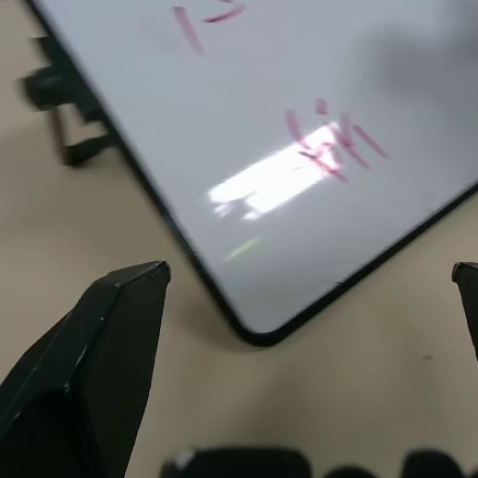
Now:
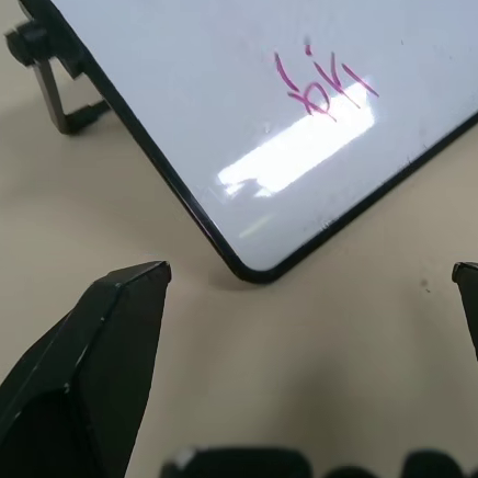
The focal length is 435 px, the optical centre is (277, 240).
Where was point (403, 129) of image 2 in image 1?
[410, 193]
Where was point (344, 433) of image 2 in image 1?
out of view
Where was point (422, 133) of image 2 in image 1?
[428, 198]
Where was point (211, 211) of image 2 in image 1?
[214, 268]
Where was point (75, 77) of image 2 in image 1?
[88, 121]
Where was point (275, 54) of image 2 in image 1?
[288, 111]
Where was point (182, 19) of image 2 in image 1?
[198, 71]
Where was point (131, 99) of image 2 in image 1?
[141, 149]
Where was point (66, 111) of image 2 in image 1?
[70, 142]
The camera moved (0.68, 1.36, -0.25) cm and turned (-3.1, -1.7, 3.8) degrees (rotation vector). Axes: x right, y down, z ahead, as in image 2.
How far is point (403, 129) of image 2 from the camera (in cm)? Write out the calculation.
In image 1: (410, 193)
Lens distortion: small
Without the rotation = (410, 193) rotated by (3.1, 1.7, -3.8) degrees = (421, 159)
Shift in y = 159 - 129 = 30 px
Pixels from centre = 159 - 240 = -81 px
Depth = (focal length × move down - pixels from centre × move ahead) / shift = (435 × 1.36 - (-81) × (-0.25)) / 30 = (591.6 - 20.25) / 30 = 571.35 / 30 = 19.0 cm
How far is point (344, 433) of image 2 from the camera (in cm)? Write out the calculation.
In image 1: out of view, so can't triangulate
Estimated depth ≈ 11.7 cm
